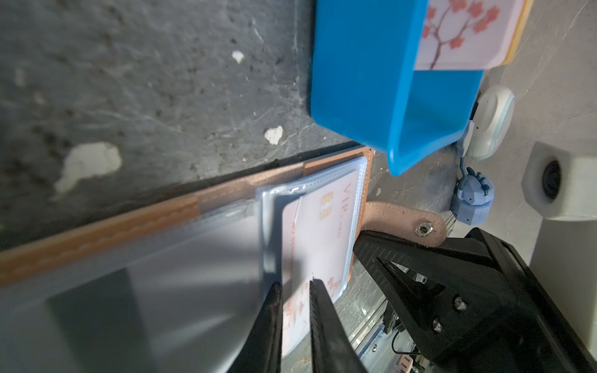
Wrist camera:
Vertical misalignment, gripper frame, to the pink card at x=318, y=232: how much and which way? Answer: Up by 1.5 centimetres.
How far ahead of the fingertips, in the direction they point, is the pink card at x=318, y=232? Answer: Approx. 2.3 centimetres.
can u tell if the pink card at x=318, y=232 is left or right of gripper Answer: Right.
